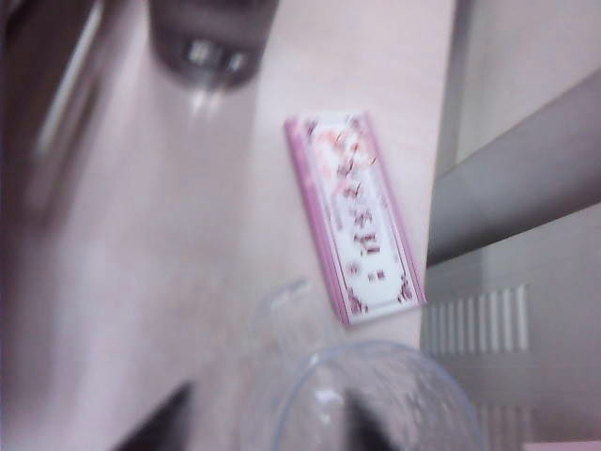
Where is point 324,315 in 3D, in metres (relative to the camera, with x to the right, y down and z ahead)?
(0.009, 0.052, 0.248)

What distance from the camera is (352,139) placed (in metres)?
0.277

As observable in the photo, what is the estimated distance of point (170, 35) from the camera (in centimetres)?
24.2

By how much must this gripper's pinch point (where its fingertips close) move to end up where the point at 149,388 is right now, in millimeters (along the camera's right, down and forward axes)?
(-70, 43, 118)

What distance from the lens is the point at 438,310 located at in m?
0.433

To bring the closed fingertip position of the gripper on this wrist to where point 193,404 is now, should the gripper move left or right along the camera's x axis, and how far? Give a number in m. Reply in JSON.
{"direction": "left", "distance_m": 0.049}

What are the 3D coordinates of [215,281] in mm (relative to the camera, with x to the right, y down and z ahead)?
(-52, 30, 236)

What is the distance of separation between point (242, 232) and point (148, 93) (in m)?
0.098

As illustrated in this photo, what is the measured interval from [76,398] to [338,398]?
131 mm

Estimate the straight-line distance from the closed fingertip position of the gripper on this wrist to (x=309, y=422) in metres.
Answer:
0.150

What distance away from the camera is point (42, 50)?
234 mm

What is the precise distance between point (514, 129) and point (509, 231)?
12.6 cm

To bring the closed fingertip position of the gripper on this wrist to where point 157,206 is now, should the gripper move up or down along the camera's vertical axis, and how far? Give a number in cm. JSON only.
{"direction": "up", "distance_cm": 4.9}

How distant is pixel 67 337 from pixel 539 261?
1.016 ft

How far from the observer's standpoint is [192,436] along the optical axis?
212 millimetres

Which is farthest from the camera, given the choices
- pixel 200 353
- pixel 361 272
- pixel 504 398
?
pixel 504 398

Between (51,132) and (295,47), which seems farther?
(295,47)

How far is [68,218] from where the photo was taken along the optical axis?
0.222 m

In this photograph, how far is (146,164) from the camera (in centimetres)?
24.0

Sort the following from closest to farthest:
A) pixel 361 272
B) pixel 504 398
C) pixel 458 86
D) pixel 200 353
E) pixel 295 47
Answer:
pixel 200 353, pixel 361 272, pixel 295 47, pixel 504 398, pixel 458 86

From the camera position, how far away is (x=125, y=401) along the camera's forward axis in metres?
0.209

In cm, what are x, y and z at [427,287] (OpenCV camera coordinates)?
(12.8, 6.5, 45.9)

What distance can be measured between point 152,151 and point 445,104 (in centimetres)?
26.4

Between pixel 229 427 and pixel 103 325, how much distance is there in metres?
0.082

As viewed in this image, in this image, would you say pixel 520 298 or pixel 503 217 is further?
pixel 503 217

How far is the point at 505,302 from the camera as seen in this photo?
34.3 centimetres

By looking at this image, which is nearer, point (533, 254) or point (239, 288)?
point (239, 288)
